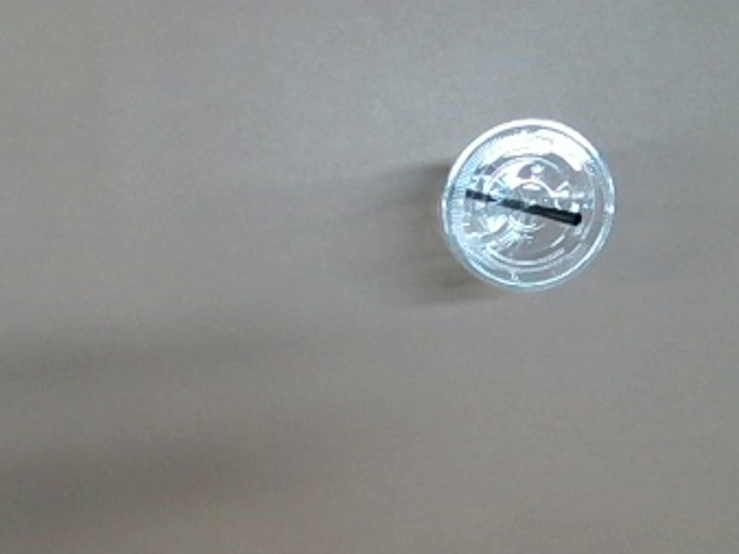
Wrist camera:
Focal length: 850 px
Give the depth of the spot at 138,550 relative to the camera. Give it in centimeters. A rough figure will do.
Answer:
65 centimeters
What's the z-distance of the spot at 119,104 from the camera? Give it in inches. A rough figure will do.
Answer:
24 inches
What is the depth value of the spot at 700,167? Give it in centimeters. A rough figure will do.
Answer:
65 centimeters
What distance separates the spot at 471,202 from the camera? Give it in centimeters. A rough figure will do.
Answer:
50 centimeters
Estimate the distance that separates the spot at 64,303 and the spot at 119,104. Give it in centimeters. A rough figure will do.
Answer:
16 centimeters
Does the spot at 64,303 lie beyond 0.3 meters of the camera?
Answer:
yep
